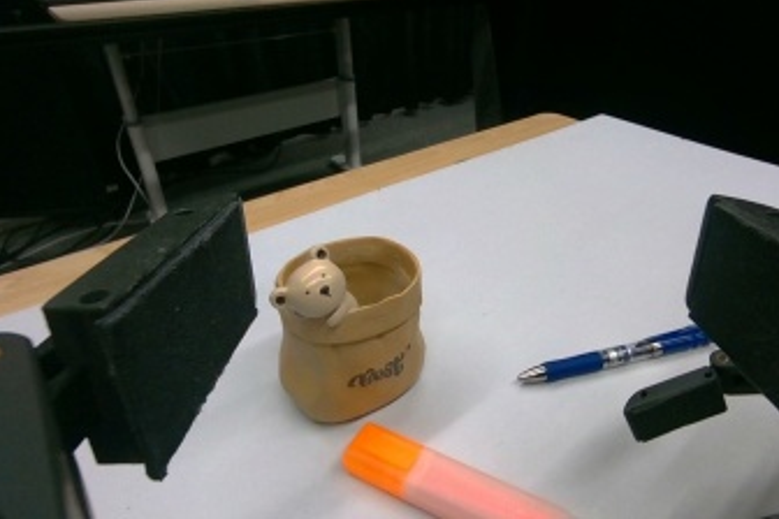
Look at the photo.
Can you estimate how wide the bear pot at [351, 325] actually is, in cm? 7.2 centimetres.
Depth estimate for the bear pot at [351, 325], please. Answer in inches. 9.8 inches.
